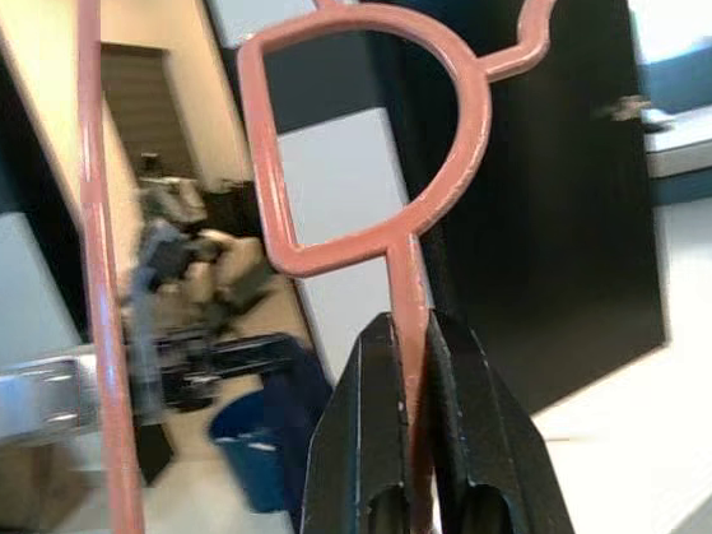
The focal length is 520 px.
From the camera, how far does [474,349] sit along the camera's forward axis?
0.286 ft

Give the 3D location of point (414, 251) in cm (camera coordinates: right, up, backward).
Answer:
(1.2, 0.3, -10.7)

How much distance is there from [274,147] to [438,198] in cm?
4.1

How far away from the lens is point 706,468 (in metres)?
1.086

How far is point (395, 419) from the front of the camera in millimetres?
72

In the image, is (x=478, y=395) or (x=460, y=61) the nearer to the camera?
(x=478, y=395)

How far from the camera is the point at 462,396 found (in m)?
0.075

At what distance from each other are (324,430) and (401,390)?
1.3 cm

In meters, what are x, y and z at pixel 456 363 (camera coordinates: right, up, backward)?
(0.016, -0.015, -0.082)

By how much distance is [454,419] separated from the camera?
7.2cm

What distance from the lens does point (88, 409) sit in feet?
1.149

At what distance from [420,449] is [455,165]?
0.058m

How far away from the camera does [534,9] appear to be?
12.5 cm

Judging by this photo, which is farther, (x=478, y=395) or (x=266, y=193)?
(x=266, y=193)

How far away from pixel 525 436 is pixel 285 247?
0.062 metres

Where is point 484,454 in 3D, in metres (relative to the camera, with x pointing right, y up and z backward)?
(0.017, -0.024, -0.067)

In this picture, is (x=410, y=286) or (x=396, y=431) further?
(x=410, y=286)

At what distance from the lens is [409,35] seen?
0.119 metres

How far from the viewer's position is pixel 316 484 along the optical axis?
7.1 cm
